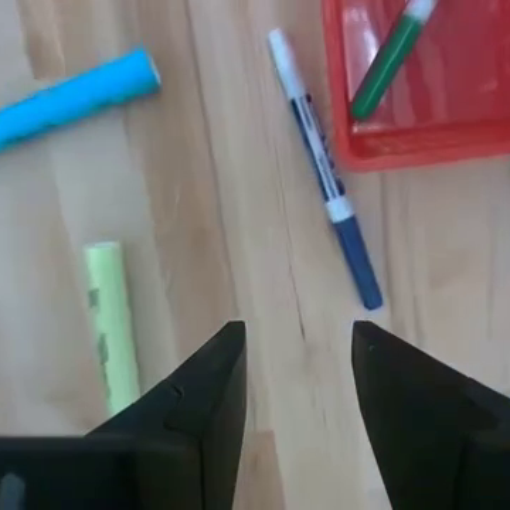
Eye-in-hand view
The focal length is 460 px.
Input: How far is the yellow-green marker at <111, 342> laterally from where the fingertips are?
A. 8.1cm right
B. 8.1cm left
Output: B. 8.1cm left
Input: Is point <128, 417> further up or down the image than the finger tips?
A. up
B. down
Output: B. down
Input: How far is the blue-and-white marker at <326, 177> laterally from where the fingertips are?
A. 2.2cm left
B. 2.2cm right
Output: B. 2.2cm right
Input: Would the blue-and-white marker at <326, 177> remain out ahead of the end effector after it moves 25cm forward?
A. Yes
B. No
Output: B. No
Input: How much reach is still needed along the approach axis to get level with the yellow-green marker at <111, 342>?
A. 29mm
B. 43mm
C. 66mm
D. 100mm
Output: D. 100mm
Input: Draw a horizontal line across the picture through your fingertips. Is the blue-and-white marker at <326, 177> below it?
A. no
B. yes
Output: A. no
